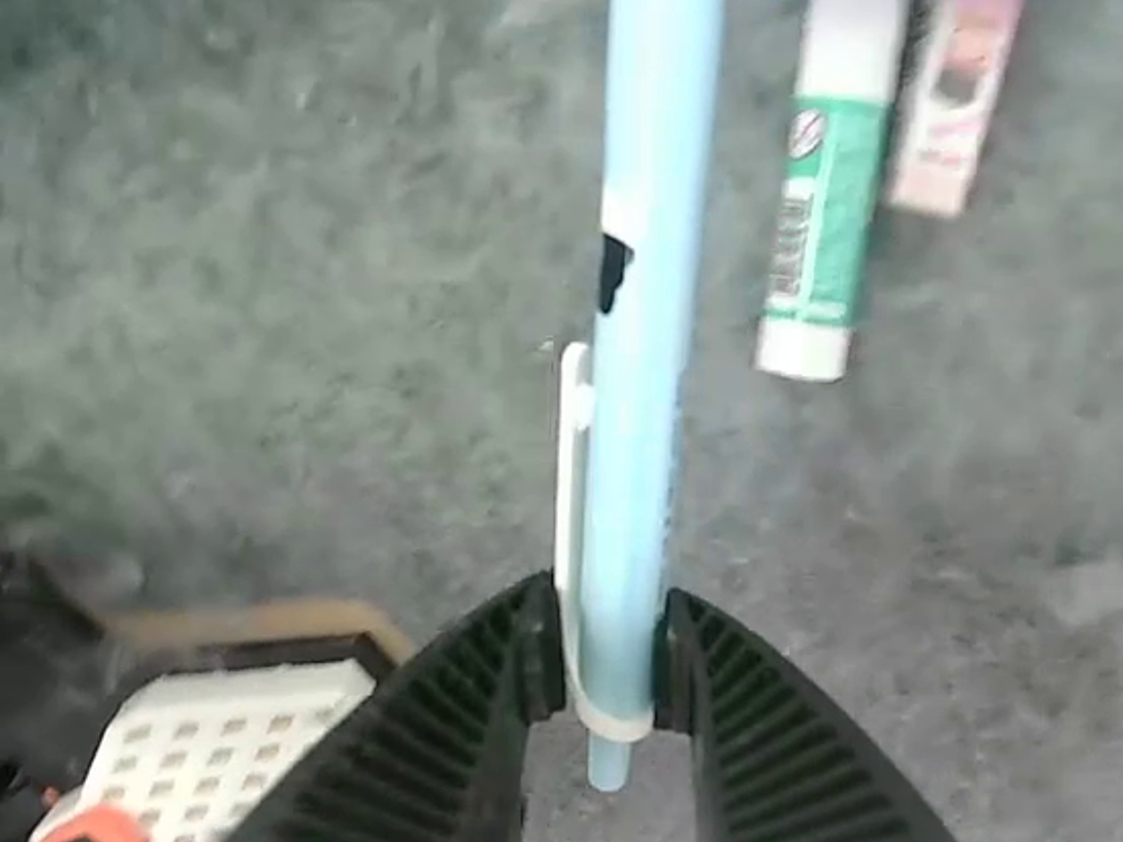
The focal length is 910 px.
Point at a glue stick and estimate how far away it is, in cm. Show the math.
Location: (857, 21)
Opposite edges: (787, 172), (877, 186)
Apparent size = sqrt((877 - 787)^2 + (186 - 172)^2) = 91 px
Physical size ≈ 2.0 cm
Distance = focal length * physical size / apparent size = 910 * 2.0 / 91 = 20.0 cm
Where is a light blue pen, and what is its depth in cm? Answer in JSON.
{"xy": [666, 21], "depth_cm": 8.8}
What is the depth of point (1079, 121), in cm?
21.6
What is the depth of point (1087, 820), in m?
0.268
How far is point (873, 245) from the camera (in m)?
0.217
